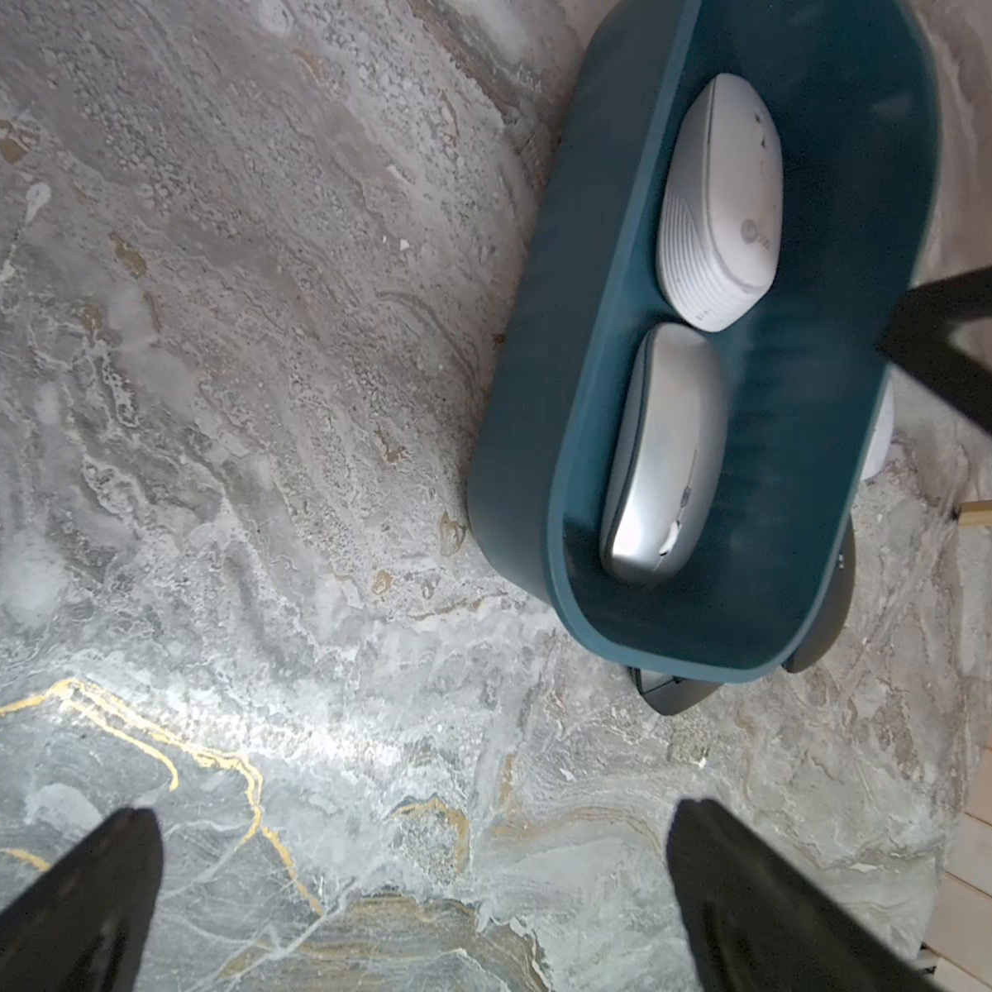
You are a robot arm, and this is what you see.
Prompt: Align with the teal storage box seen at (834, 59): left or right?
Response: Right

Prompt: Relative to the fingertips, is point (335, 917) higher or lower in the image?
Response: Lower

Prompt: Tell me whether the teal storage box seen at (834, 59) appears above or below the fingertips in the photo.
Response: Above

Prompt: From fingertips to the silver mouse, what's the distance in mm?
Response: About 195 mm

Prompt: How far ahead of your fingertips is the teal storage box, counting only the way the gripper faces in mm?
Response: About 197 mm

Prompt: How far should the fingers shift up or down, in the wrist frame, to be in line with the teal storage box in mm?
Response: Up 135 mm

